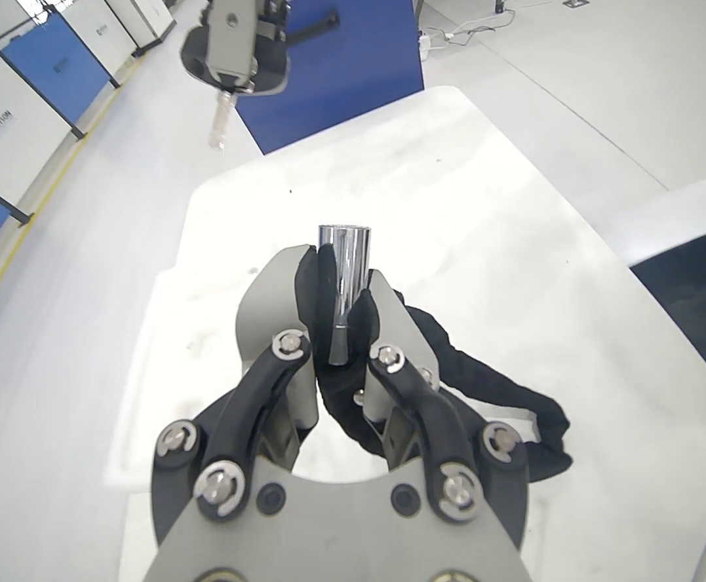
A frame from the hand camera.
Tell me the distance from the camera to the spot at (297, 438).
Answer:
Around 9.3 cm.
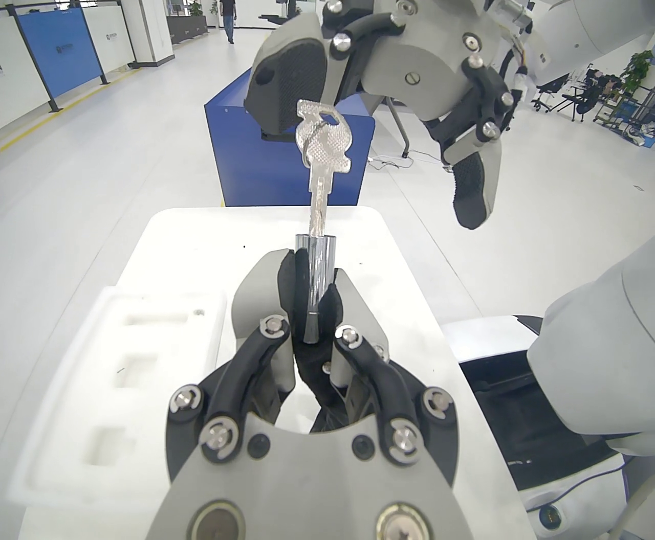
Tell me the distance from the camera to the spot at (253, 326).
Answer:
Around 8.8 cm.
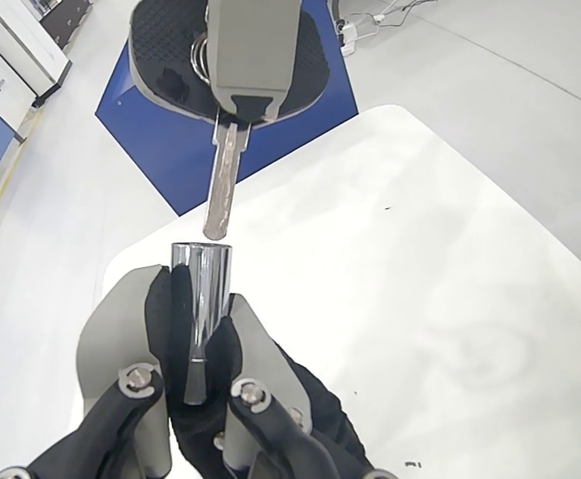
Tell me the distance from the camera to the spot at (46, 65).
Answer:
Around 502.6 cm.
